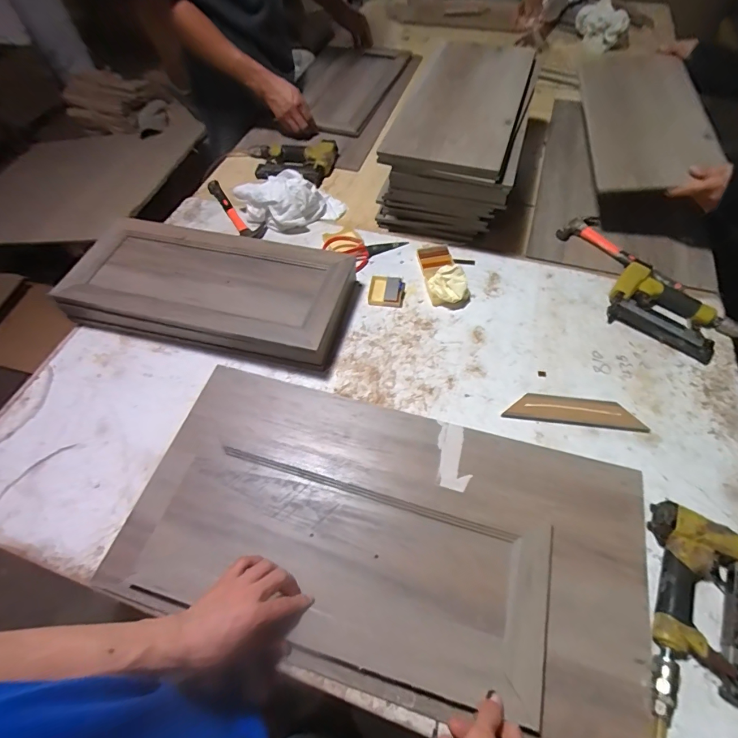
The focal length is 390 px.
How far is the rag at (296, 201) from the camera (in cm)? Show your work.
Opposite edges: (233, 190), (345, 209)
Actual size across the line of sight ~ 27.0 cm
Size in the image = sqrt((345 - 233)**2 + (209 - 190)**2) = 114 px
Depth = focal length * actual size / size in the image = 390 * 27.0 / 114 = 92.4 cm
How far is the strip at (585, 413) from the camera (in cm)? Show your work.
Opposite edges: (502, 413), (648, 429)
Actual size across the line of sight ~ 24.5 cm
Size in the image = sqrt((648 - 502)**2 + (429 - 413)**2) = 147 px
Depth = focal length * actual size / size in the image = 390 * 24.5 / 147 = 65.0 cm
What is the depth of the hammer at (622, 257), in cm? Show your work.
Opposite edges: (555, 233), (684, 287)
Actual size across the line of sight ~ 29.5 cm
Size in the image = sqrt((684 - 555)**2 + (287 - 233)**2) = 140 px
Depth = focal length * actual size / size in the image = 390 * 29.5 / 140 = 82.2 cm
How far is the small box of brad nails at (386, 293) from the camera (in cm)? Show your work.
Opposite edges: (368, 292), (405, 292)
Actual size across the line of sight ~ 7.5 cm
Size in the image = 405 - 368 = 37 px
Depth = focal length * actual size / size in the image = 390 * 7.5 / 37 = 79.1 cm
